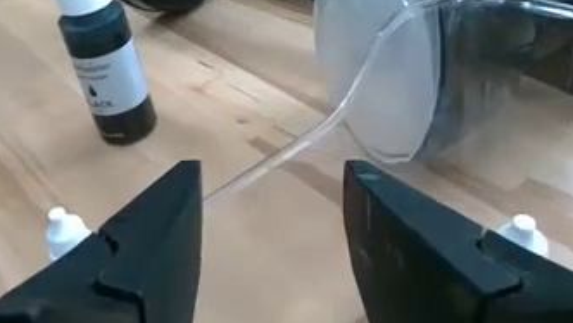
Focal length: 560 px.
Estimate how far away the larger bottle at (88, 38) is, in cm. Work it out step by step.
True size ≈ 3.4 cm
Edges: (66, 46), (128, 25)
Apparent size = √((128 − 66)² + (46 − 25)²) = 65 px
Distance = focal length × true size ÷ apparent size = 560 × 3.4 ÷ 65 = 29.3 cm
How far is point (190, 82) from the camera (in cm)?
36.7
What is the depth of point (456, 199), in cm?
24.6
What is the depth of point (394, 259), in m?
0.081
